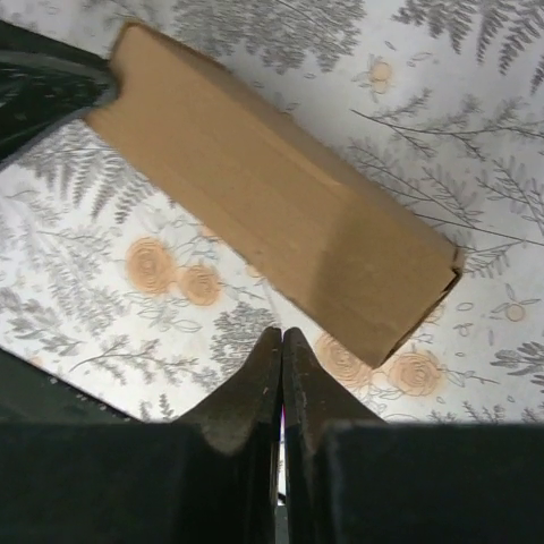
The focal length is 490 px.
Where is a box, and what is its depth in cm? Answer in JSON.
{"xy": [359, 263], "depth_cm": 19.0}
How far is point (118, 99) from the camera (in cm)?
22.0
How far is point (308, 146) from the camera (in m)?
0.211
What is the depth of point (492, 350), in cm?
26.9
